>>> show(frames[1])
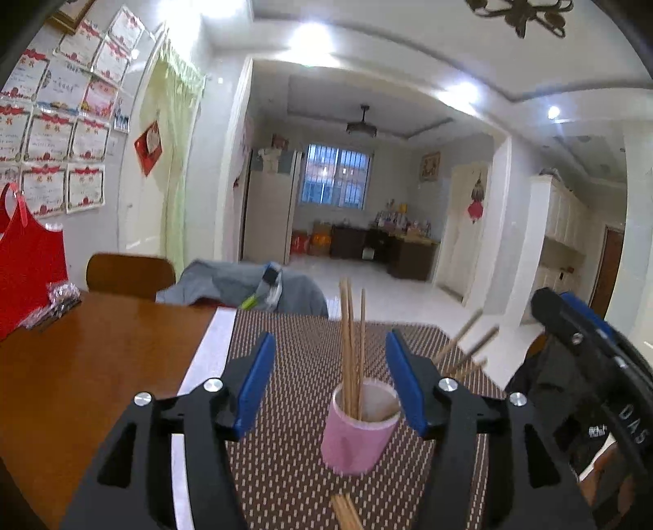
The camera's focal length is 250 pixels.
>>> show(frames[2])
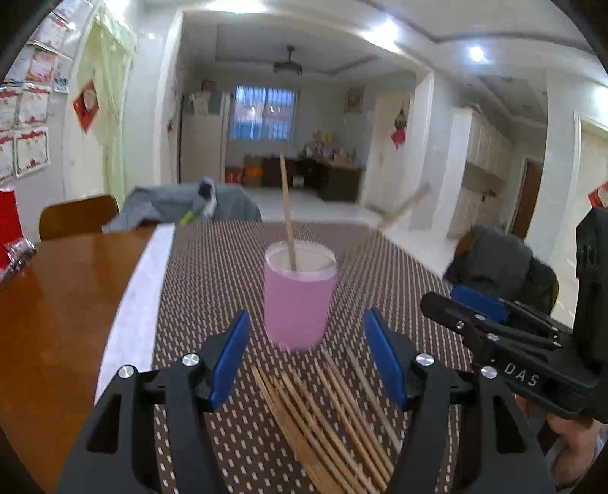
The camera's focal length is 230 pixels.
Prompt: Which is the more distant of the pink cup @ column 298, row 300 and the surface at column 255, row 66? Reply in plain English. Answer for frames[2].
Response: Comparing the surface at column 255, row 66 and the pink cup @ column 298, row 300, the more distant object is the surface at column 255, row 66.

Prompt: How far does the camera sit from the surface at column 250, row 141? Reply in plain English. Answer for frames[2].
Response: The z-distance from the camera to the surface at column 250, row 141 is 4.07 meters.

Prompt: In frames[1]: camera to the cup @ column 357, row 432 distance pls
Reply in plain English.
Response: From the lens, the cup @ column 357, row 432 is about 0.23 meters away.

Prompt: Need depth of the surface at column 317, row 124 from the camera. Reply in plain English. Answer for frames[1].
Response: The camera is separated from the surface at column 317, row 124 by 3.96 meters.

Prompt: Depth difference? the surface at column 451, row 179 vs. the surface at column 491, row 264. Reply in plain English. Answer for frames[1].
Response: The extra depth of the surface at column 451, row 179 over the surface at column 491, row 264 is 0.82 meters.

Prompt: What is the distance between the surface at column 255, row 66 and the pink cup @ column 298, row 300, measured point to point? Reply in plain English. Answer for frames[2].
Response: The direct distance between the surface at column 255, row 66 and the pink cup @ column 298, row 300 works out to 4.72 meters.

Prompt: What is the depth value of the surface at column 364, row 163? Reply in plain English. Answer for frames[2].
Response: From the lens, the surface at column 364, row 163 is about 3.85 meters away.

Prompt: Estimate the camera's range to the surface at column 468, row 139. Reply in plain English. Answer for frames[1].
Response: The distance from the camera to the surface at column 468, row 139 is 3.02 meters.

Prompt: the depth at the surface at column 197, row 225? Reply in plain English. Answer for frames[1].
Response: The surface at column 197, row 225 appears at a camera distance of 2.08 meters.

